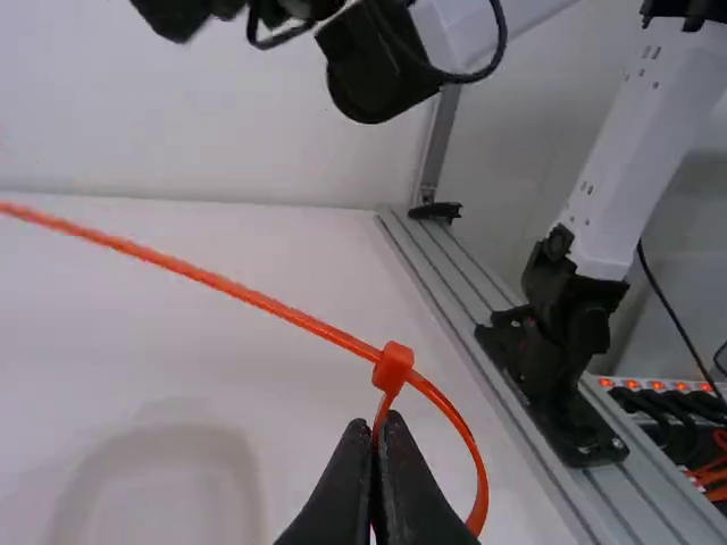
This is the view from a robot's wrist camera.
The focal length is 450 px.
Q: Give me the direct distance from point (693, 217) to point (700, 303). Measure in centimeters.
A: 33.4 cm
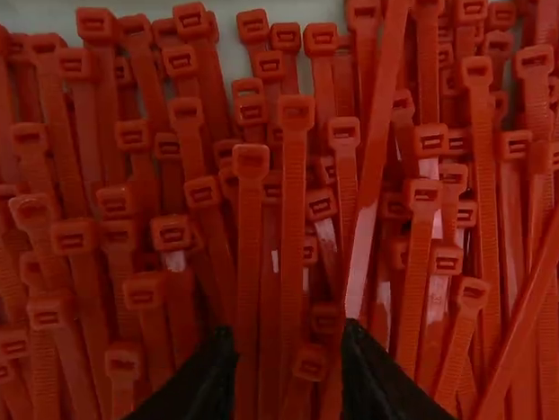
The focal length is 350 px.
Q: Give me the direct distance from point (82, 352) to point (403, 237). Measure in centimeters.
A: 9.2 cm
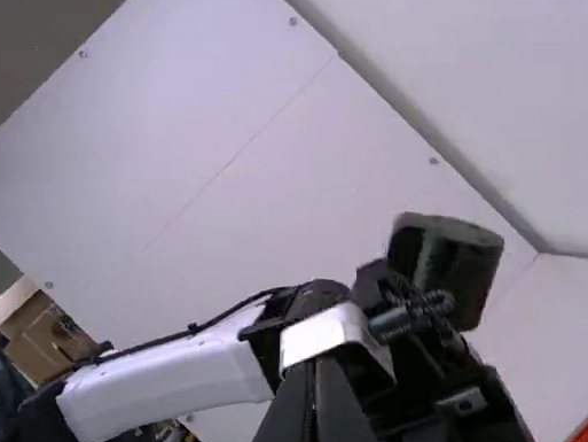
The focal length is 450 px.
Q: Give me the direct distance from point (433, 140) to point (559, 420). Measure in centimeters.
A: 57.4 cm
